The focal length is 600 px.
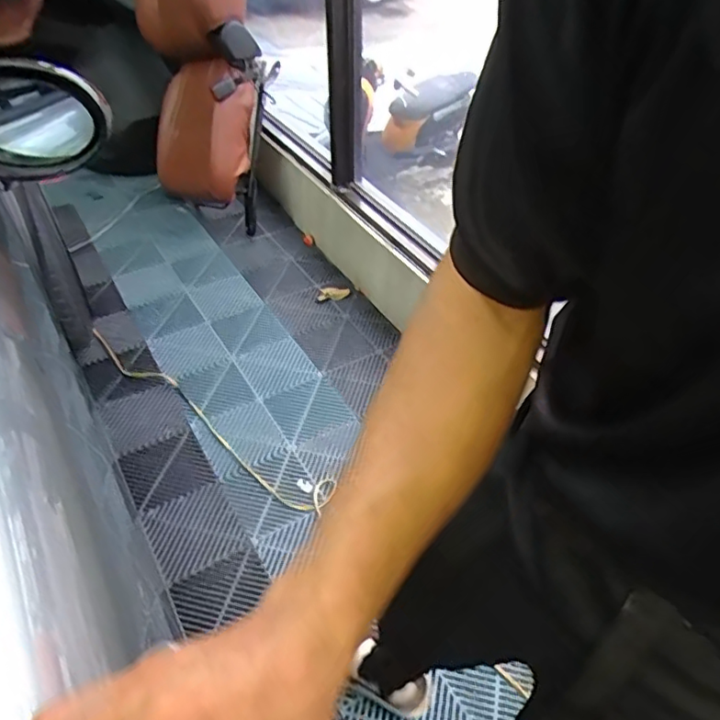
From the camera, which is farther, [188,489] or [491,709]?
[188,489]

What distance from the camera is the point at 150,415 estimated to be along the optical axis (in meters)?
1.525

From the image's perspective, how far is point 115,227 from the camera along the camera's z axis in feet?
6.726

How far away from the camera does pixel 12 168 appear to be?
28.34 inches

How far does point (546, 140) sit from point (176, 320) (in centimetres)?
163.4

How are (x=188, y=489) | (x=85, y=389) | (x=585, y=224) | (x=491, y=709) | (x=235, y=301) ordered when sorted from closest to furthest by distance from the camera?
1. (x=585, y=224)
2. (x=491, y=709)
3. (x=188, y=489)
4. (x=85, y=389)
5. (x=235, y=301)

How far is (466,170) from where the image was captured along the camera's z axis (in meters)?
0.342

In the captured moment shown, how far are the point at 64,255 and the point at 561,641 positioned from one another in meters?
1.316

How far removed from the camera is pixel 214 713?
232 millimetres

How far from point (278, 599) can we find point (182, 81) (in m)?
1.995

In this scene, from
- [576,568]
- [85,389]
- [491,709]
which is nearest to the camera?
[576,568]

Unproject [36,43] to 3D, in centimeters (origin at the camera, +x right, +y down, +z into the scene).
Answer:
(-112.1, -109.6, 208.4)

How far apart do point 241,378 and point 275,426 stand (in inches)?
7.80

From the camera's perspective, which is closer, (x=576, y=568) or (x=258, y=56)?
(x=576, y=568)

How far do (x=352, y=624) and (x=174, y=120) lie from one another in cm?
203.8

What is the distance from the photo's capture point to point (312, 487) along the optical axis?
141.3cm

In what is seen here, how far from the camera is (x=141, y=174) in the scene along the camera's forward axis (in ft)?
7.033

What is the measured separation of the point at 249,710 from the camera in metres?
0.240

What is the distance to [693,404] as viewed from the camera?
262mm

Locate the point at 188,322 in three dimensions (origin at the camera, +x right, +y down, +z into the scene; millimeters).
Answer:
(-509, -111, 1789)

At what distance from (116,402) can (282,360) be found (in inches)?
17.72

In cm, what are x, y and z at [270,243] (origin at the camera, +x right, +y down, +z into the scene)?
(-30.2, -39.1, 202.7)
